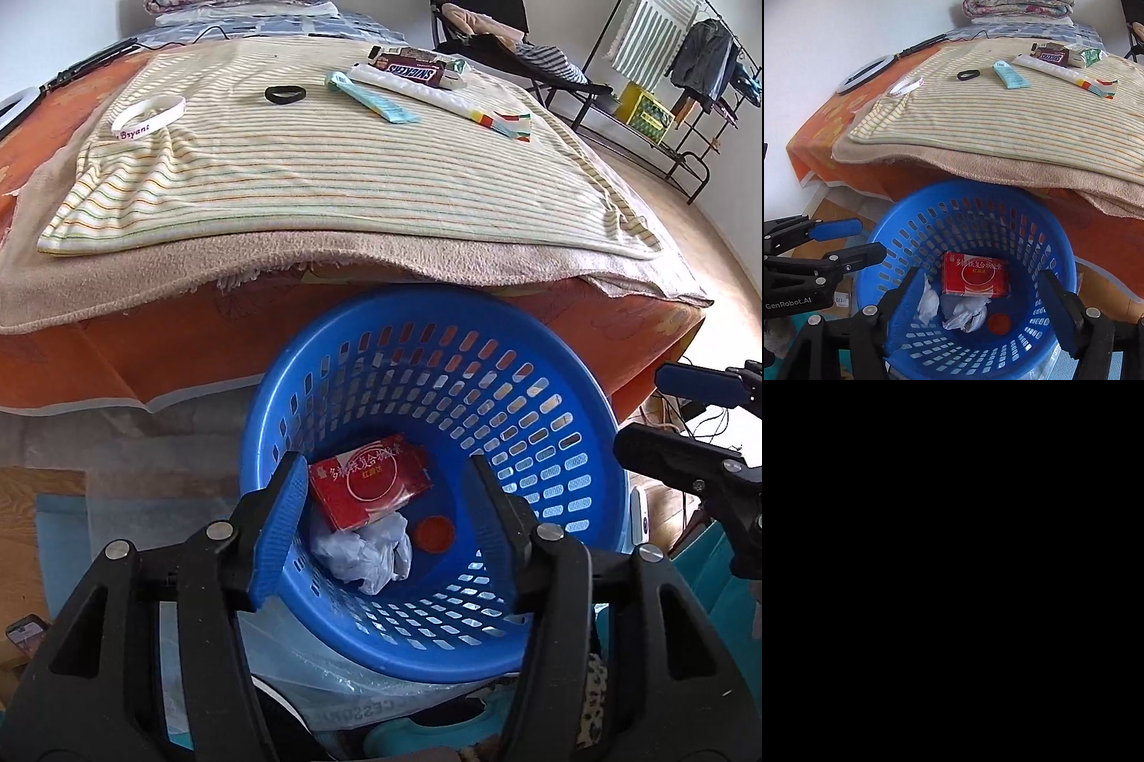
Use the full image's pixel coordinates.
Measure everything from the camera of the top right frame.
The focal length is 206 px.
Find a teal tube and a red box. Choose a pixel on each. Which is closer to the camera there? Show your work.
Teal tube: at (1011, 76), depth ~ 26.4 cm
Red box: at (976, 278), depth ~ 37.5 cm
Compare the depths: 26.4 < 37.5
Closer to the camera: teal tube
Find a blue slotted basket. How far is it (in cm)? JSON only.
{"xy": [897, 251], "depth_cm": 28.4}
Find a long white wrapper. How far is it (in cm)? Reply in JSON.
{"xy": [1071, 76], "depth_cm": 24.7}
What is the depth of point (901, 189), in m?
0.348
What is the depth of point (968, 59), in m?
0.353
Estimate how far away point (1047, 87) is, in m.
0.250
